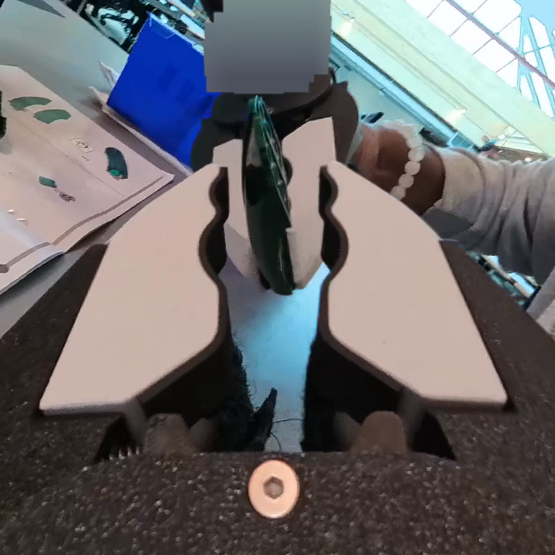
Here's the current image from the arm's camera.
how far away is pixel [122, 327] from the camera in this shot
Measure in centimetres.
around 7.8 centimetres
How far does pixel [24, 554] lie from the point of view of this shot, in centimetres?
around 5.1 centimetres
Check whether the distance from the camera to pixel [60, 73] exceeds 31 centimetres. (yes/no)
yes
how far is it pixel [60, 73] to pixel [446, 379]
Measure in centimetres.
around 49.5 centimetres
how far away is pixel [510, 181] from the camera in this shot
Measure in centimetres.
around 38.4 centimetres
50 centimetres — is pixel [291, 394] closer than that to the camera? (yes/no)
yes
